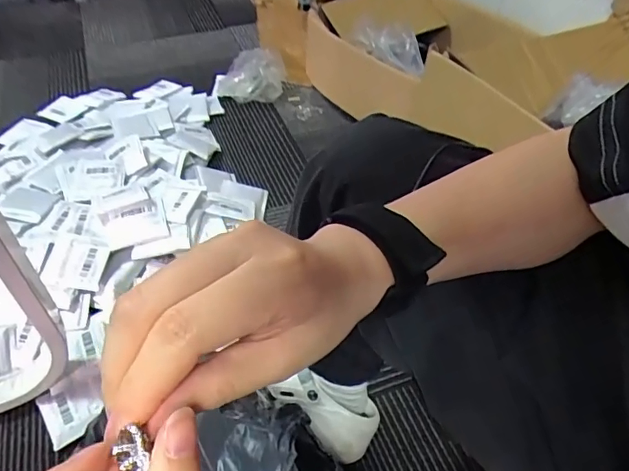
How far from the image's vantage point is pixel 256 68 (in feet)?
4.730

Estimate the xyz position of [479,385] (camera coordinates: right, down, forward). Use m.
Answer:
(0.128, 0.117, 0.384)

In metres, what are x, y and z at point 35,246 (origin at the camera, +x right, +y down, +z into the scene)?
(-0.519, 0.021, 0.921)

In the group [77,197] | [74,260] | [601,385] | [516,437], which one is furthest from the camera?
[77,197]

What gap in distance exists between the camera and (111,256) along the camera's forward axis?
3.128 feet

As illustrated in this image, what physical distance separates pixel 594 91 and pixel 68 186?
1053 mm

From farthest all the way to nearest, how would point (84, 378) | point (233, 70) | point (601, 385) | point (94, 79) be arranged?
point (94, 79), point (233, 70), point (84, 378), point (601, 385)

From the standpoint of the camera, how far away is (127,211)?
0.983 meters

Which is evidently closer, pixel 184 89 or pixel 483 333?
pixel 483 333

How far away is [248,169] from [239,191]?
0.274 feet

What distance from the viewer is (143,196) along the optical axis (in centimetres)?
101.1

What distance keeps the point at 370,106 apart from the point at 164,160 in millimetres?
668

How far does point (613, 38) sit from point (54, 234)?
126.0cm

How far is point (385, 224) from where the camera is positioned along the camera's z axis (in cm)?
25.1

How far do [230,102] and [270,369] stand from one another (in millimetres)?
1404

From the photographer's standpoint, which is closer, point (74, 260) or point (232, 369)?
point (232, 369)

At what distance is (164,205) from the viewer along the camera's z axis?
1.003m

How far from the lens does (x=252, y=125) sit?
4.687 ft

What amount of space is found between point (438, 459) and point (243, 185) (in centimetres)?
71.8

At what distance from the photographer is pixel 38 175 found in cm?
111.7

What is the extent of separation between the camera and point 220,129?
1404 millimetres

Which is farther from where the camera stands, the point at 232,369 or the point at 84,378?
the point at 84,378

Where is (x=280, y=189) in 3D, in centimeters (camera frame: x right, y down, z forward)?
(-8.2, -11.0, 119.6)
